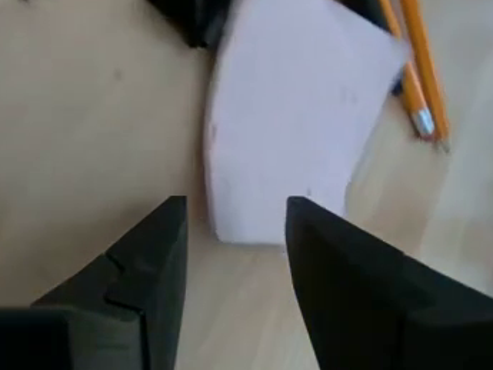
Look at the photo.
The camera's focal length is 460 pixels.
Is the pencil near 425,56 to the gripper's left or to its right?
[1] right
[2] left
1

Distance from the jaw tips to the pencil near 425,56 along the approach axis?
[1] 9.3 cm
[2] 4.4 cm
1

